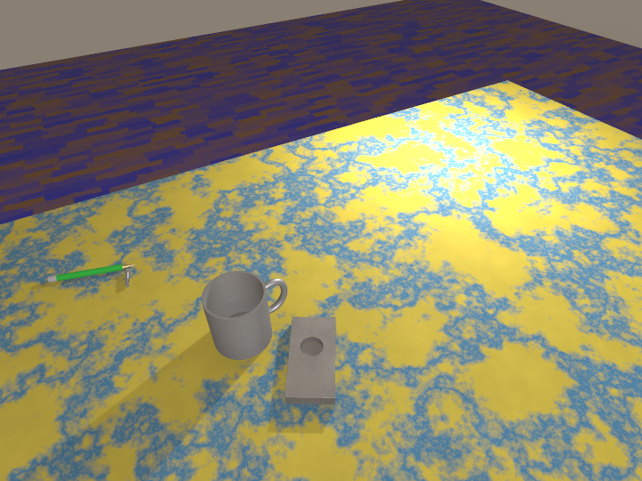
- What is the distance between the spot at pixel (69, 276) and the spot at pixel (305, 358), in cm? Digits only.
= 41.7
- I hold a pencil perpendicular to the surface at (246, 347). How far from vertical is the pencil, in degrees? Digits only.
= 90
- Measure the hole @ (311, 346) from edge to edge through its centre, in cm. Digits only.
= 3.1
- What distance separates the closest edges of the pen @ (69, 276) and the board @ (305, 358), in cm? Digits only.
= 29.3
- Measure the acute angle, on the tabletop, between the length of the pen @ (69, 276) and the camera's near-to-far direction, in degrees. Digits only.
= 77
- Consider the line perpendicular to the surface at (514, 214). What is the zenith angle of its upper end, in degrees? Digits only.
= 0
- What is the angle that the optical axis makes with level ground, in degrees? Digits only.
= 42
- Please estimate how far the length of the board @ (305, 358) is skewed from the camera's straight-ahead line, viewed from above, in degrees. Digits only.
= 2
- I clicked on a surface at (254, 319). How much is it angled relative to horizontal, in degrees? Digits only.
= 90
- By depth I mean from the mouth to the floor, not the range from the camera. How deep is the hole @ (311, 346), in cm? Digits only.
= 1.0
